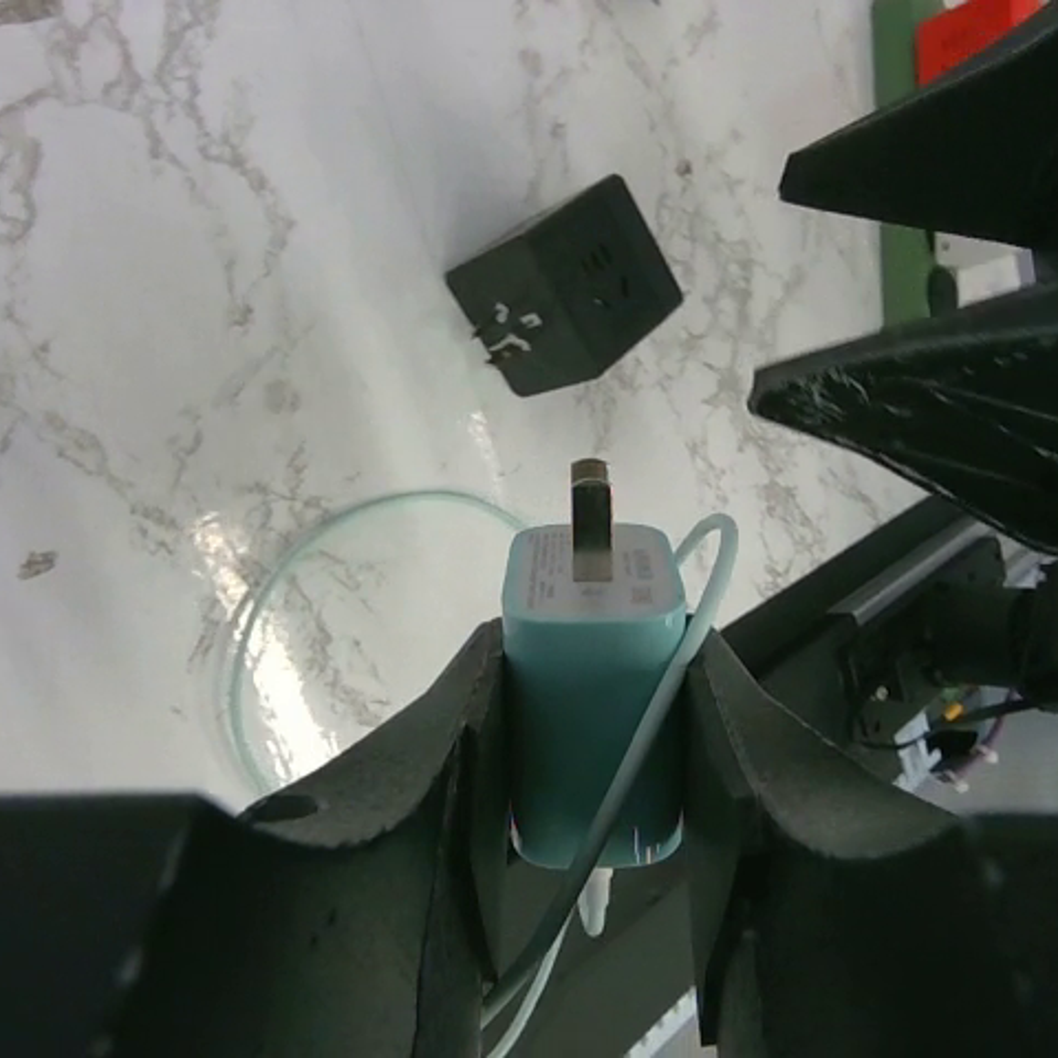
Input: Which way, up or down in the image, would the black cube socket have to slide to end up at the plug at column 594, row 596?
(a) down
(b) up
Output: a
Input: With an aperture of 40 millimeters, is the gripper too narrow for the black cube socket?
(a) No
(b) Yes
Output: b
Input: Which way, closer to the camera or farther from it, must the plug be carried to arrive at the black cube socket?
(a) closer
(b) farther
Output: b
